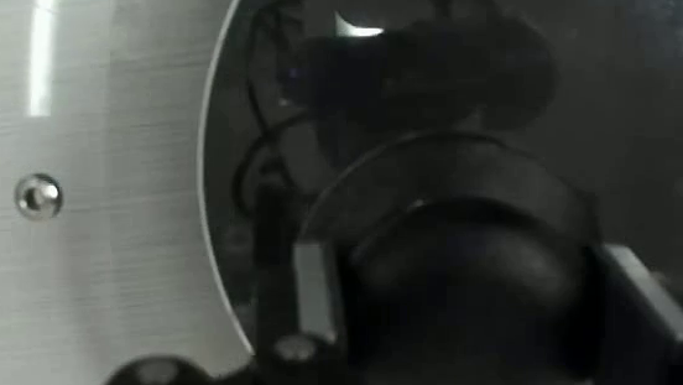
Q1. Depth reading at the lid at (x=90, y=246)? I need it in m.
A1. about 0.378 m

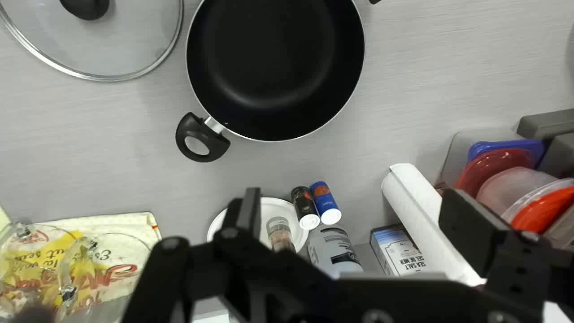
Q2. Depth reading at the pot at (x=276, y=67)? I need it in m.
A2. about 0.530 m

